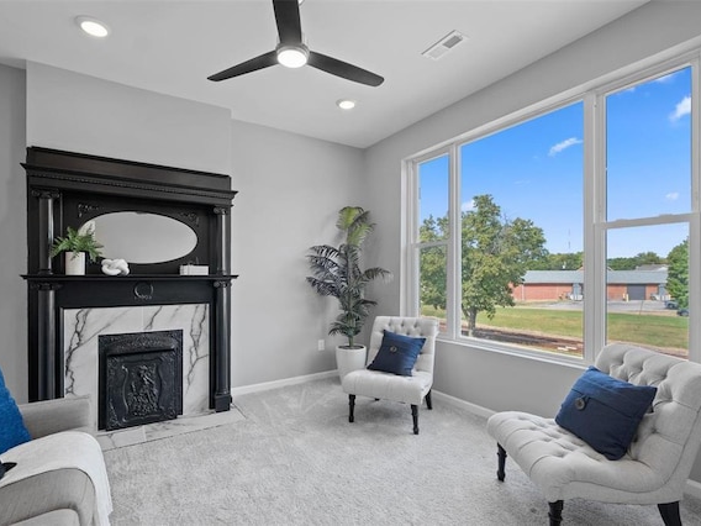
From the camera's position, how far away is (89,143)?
2.96 m

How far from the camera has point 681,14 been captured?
2.14m

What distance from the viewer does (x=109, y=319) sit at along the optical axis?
9.69ft

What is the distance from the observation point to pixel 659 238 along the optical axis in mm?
2349

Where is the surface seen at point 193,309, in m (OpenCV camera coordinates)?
(-1.48, 0.43, 3.35)

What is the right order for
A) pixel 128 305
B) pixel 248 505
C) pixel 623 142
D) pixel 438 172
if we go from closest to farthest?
pixel 248 505, pixel 623 142, pixel 128 305, pixel 438 172

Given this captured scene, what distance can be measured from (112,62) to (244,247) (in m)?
1.95

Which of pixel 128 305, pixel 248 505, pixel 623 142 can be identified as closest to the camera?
pixel 248 505

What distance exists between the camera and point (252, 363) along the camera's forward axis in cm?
397

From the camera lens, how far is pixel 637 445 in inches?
71.3

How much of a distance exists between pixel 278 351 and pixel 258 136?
2465 millimetres

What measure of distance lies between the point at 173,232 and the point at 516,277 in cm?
317

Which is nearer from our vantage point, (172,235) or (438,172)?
(172,235)

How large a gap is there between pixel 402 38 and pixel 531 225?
184cm

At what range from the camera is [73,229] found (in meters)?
2.93

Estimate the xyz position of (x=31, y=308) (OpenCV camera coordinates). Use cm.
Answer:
(-238, 34, 264)

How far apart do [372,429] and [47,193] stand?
124 inches

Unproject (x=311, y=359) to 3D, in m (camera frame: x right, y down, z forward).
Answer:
(-0.48, 1.18, 4.38)

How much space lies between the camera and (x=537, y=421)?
2133mm

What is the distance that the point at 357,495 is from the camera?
208 centimetres

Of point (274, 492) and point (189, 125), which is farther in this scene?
point (189, 125)

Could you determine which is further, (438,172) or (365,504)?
(438,172)

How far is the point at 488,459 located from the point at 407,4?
304 cm
